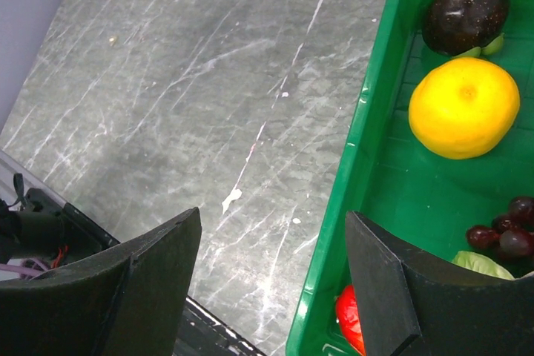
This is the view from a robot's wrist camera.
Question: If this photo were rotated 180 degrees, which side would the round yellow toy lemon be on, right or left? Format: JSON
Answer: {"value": "left"}

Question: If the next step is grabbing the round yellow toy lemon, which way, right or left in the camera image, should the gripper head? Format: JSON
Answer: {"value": "right"}

